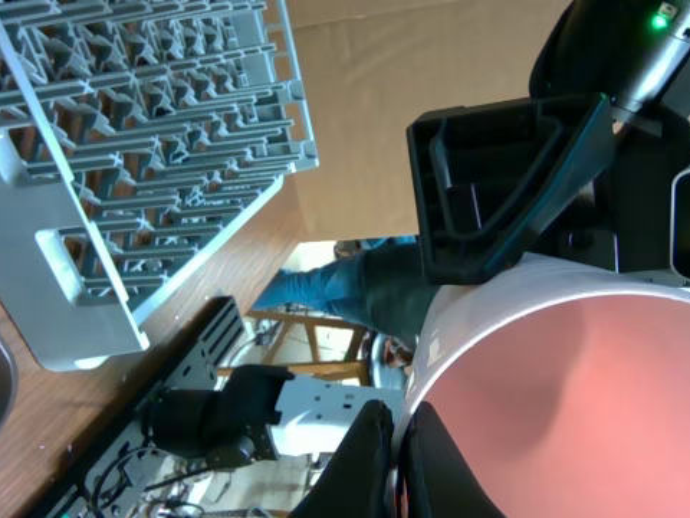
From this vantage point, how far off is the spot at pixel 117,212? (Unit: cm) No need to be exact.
47 cm

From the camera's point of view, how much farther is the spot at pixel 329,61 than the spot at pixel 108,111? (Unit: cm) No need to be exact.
38 cm

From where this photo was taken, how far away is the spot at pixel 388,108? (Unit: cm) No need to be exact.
87 cm

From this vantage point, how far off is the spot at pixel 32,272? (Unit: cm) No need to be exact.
37 cm

